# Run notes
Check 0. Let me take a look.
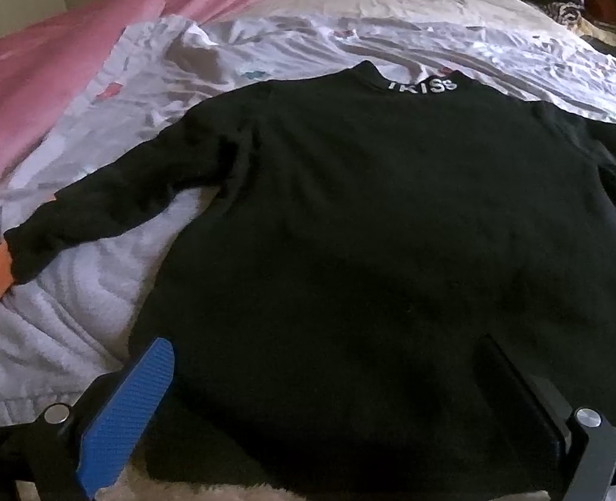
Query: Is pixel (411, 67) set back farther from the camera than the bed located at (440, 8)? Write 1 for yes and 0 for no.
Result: 0
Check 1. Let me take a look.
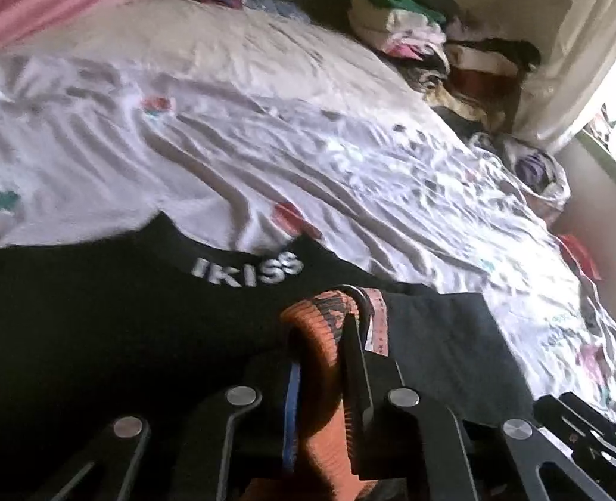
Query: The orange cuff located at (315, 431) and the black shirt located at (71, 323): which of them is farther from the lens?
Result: black shirt
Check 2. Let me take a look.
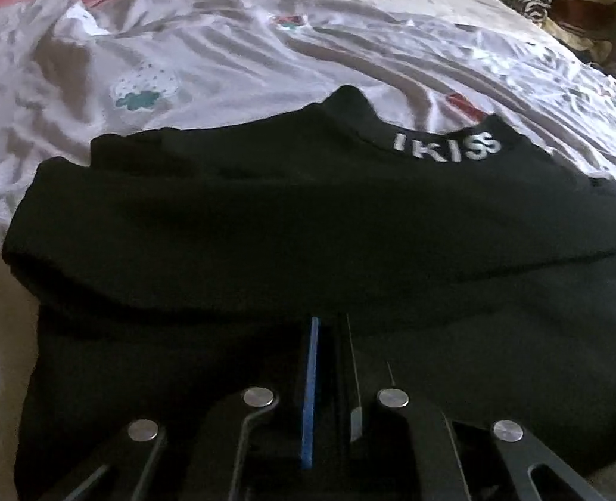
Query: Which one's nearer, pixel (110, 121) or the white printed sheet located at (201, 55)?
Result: pixel (110, 121)
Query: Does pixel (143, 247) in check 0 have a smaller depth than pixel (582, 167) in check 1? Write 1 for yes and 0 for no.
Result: 1
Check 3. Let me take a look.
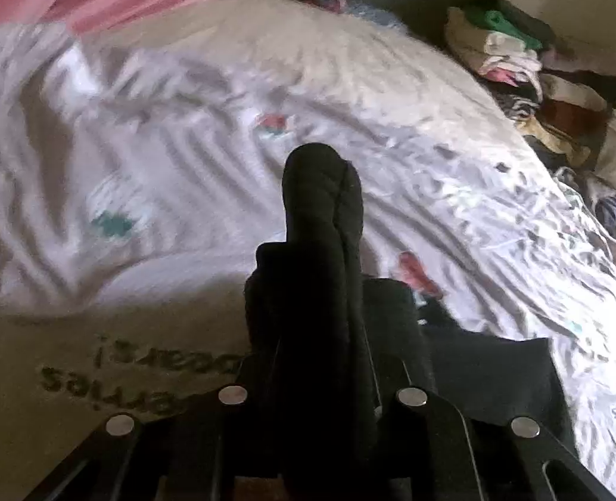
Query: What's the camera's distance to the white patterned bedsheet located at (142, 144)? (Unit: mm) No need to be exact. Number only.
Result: 330
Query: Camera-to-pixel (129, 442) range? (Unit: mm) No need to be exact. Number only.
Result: 63
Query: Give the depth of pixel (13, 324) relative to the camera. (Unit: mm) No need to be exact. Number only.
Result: 185
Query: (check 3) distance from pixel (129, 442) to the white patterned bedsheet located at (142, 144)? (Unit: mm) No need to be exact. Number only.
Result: 330
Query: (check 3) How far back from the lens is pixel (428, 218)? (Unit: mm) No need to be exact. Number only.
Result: 440
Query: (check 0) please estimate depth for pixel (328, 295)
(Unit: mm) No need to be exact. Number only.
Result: 223
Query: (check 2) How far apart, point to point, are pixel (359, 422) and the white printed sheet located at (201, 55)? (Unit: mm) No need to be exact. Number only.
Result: 342
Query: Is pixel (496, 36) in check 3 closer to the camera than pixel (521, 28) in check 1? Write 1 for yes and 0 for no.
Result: 1
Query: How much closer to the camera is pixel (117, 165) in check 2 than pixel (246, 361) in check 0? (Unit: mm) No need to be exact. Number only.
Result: 29
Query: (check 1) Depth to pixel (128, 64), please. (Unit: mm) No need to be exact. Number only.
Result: 495
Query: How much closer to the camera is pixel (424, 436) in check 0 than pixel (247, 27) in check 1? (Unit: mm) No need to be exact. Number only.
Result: 885
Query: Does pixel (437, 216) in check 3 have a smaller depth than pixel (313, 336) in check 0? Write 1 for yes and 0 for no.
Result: 0
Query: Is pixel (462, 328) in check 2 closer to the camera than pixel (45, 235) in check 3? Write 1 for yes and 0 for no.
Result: 1
